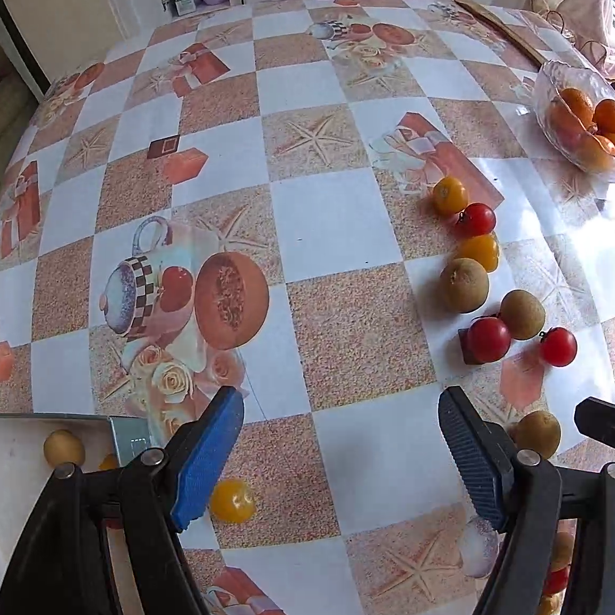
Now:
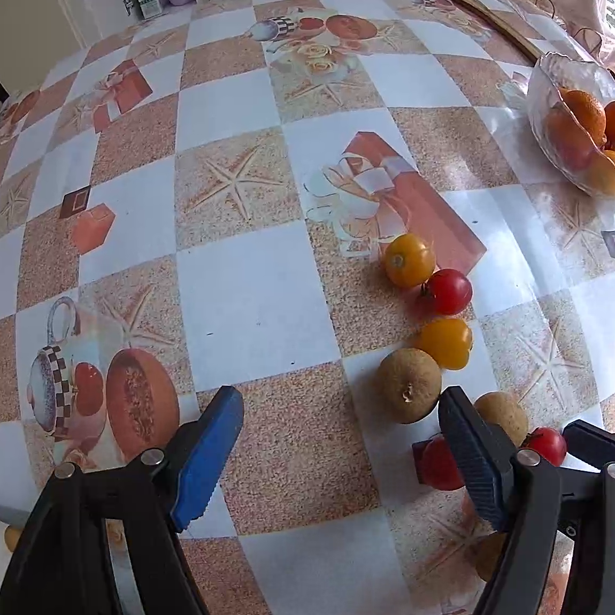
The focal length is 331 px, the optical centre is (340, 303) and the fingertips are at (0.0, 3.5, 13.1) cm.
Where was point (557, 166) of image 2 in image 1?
[557, 147]
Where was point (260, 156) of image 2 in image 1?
[333, 123]
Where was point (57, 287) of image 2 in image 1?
[146, 210]
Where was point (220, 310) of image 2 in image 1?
[307, 224]
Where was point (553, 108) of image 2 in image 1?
[552, 102]
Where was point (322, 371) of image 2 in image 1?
[389, 269]
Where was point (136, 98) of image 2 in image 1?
[213, 73]
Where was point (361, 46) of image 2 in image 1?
[403, 50]
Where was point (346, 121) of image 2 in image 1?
[397, 104]
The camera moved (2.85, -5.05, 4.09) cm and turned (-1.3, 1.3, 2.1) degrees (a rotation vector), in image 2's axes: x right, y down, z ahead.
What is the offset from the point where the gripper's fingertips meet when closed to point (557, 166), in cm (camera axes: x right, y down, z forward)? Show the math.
Same point in image 1: (557, 147)
Lens distortion: too large to triangulate
Estimated depth ≈ 16.3 cm
Right of the camera ≈ 13.7 cm
Down from the camera ≈ -8.7 cm
From the fingertips = (right, down, depth) − fingertips = (13.7, -8.7, 16.3) − (0.0, 3.5, 13.1) = (13.7, -12.2, 3.2) cm
Between the fingers? no
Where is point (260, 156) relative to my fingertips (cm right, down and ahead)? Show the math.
Same point in image 1: (333, 123)
Lens distortion: too large to triangulate
Estimated depth ≈ 15.9 cm
Right of the camera ≈ -4.2 cm
Down from the camera ≈ -7.8 cm
From the fingertips = (right, down, depth) − fingertips = (-4.2, -7.8, 15.9) − (0.0, 3.5, 13.1) = (-4.2, -11.3, 2.8) cm
Between the fingers? no
